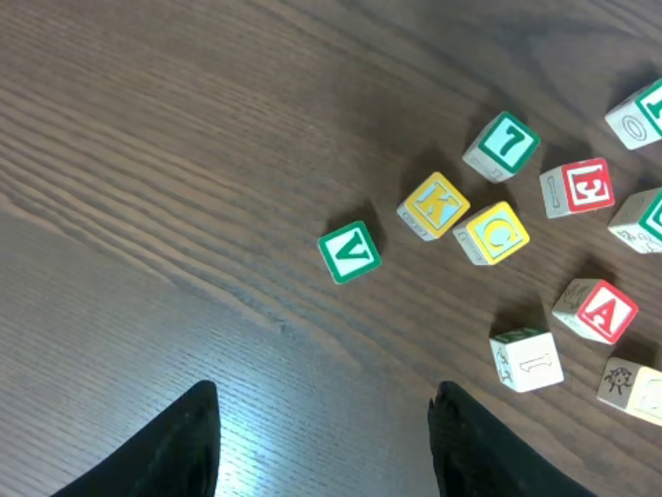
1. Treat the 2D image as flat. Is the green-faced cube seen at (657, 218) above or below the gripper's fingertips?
Above
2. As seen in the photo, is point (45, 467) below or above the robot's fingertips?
Below
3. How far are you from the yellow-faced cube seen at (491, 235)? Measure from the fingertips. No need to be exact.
8 inches
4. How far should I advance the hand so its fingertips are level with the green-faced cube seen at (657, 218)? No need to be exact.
7 inches
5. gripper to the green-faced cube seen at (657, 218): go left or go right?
Right
